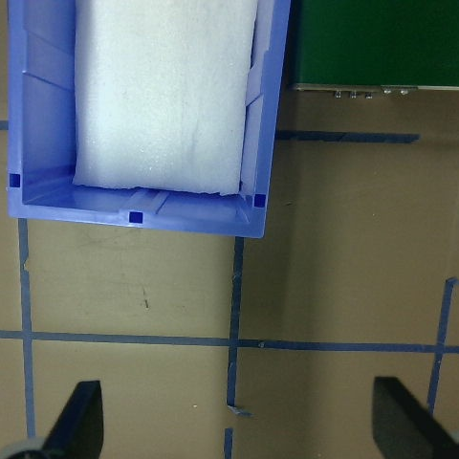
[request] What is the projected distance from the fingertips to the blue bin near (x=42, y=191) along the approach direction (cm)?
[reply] around 22.7 centimeters
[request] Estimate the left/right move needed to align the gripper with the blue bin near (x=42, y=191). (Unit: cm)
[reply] left by 14.9 centimeters
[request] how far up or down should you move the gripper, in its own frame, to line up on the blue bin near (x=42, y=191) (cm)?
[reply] up by 6.6 centimeters
